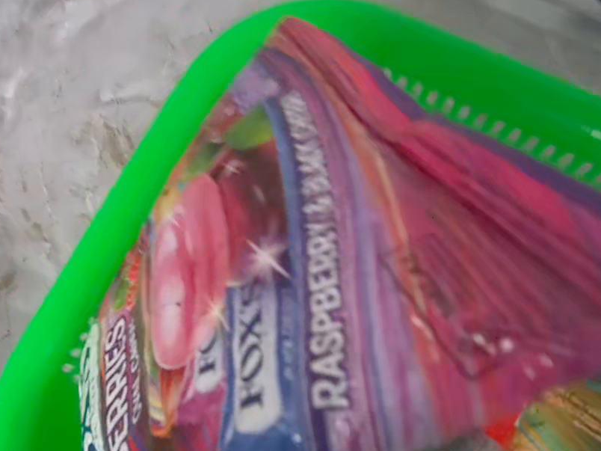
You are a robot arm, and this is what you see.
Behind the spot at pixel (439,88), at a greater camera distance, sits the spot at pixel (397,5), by 11.6 cm.
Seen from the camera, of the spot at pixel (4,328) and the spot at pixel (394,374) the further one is the spot at pixel (4,328).
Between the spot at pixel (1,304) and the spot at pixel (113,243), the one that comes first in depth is the spot at pixel (113,243).
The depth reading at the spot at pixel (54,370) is 19.1 cm.
